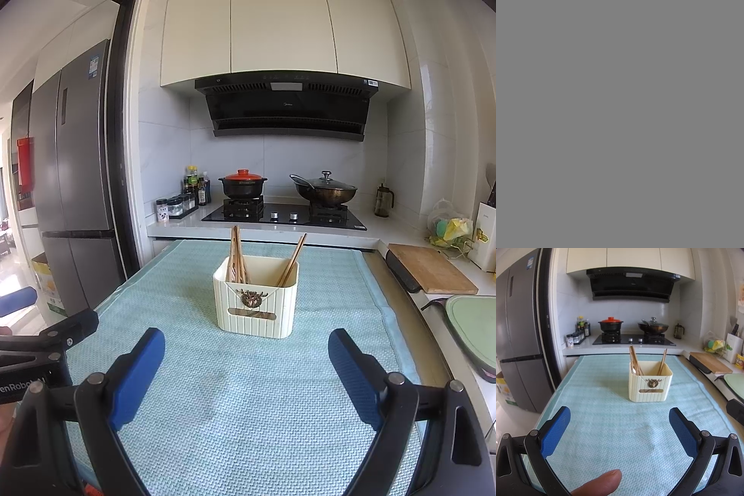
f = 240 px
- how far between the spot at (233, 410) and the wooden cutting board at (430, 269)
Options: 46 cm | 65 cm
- 65 cm
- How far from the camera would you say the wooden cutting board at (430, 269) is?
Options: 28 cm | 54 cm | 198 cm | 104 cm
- 54 cm
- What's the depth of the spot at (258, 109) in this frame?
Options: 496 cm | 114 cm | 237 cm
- 114 cm
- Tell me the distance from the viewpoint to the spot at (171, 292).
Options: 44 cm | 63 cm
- 63 cm
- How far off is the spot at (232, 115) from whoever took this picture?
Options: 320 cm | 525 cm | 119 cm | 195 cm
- 119 cm
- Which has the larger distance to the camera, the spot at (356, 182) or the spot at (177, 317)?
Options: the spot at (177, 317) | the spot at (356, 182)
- the spot at (356, 182)
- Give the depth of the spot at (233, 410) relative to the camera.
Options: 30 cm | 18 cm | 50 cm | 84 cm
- 30 cm
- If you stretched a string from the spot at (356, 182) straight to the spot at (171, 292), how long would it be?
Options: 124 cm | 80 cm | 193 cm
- 124 cm
